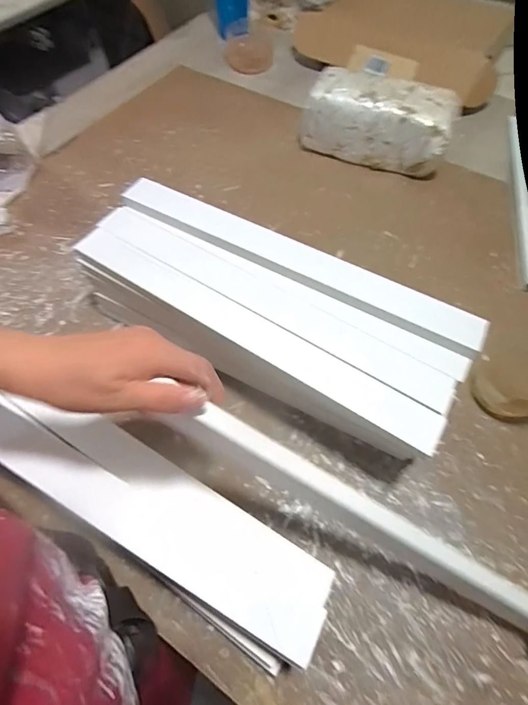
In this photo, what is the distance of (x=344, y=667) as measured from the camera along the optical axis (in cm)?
33.2

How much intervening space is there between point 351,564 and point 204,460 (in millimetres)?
187

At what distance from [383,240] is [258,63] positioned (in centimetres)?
59.2

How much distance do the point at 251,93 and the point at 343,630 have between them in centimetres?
95.8

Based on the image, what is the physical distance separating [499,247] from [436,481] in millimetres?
388

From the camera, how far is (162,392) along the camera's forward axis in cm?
24.4

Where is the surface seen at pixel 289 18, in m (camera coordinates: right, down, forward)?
(0.067, -0.863, 0.955)

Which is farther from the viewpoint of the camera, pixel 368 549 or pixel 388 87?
pixel 388 87

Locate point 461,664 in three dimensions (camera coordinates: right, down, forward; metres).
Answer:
(0.179, 0.283, 0.335)

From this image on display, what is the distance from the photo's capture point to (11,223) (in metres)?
0.601

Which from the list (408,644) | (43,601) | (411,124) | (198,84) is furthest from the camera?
(198,84)

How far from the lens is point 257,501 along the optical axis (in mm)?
400

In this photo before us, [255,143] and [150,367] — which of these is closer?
[150,367]

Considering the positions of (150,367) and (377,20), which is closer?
(150,367)

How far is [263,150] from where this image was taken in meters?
0.698

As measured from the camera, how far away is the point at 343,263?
15.84 inches

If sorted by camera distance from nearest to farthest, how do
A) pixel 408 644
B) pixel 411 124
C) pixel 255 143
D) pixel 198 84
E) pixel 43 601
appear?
pixel 43 601 < pixel 408 644 < pixel 411 124 < pixel 255 143 < pixel 198 84

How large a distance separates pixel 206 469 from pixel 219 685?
0.611 feet

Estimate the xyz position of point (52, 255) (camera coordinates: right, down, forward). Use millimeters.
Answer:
(-332, -152, 580)

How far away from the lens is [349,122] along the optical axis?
608 mm

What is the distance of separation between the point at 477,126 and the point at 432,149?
248 mm

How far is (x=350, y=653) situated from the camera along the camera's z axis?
1.104ft

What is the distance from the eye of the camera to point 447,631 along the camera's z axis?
1.140 feet
